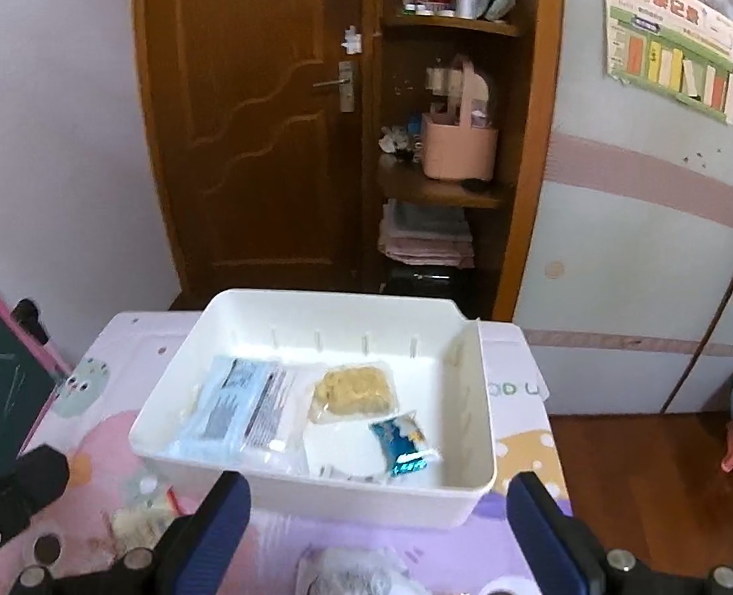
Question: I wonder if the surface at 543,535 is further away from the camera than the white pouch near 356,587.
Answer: no

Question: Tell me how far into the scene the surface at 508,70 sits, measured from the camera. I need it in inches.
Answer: approximately 30.6 inches

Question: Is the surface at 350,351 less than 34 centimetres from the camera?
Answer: no

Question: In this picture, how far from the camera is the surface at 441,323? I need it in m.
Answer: approximately 0.468 metres

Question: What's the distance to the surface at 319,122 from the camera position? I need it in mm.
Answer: approximately 1357 millimetres

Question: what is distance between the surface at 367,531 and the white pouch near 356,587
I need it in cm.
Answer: approximately 8.8 centimetres

